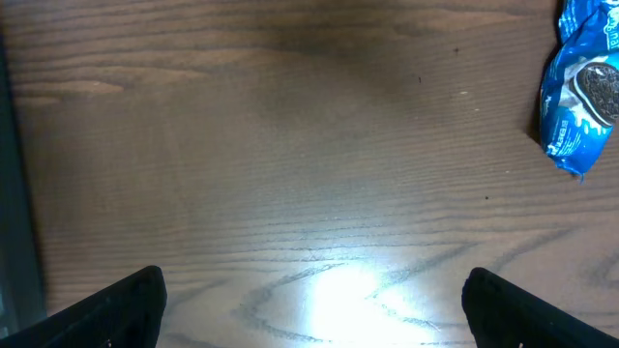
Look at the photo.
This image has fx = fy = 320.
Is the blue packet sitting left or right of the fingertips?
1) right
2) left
1
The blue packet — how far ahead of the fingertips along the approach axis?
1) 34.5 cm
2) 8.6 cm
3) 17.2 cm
3
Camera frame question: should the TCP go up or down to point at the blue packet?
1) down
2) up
2
